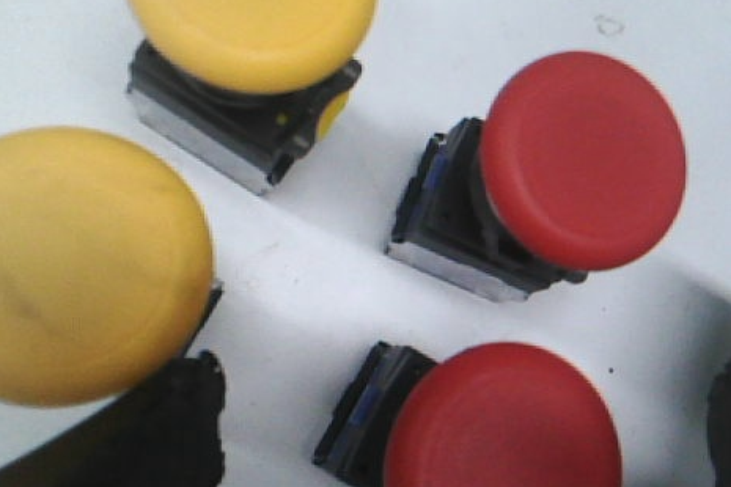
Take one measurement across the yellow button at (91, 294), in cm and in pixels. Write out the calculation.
Real size ~ 3.8 cm
Opposite edges: (91, 131), (91, 399)
Size in the image = 399 - 131 = 268 px
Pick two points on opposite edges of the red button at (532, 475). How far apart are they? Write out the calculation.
Real size ~ 3.8 cm
Opposite edges: (384, 475), (620, 475)
Size in the image = 620 - 384 = 236 px
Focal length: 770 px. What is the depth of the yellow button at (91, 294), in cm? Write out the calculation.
Distance = focal length * real size / size in the image = 770 * 3.8 / 268 = 10.9 cm
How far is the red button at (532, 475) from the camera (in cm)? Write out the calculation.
Distance = focal length * real size / size in the image = 770 * 3.8 / 236 = 12.4 cm
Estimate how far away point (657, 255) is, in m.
0.22
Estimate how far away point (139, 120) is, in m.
0.18
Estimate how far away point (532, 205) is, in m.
0.13
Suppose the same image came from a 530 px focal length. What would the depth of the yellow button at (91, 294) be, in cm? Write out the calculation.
Distance = focal length * real size / size in the image = 530 * 3.8 / 268 = 7.5 cm
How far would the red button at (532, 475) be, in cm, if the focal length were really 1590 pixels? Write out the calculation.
Distance = focal length * real size / size in the image = 1590 * 3.8 / 236 = 25.6 cm
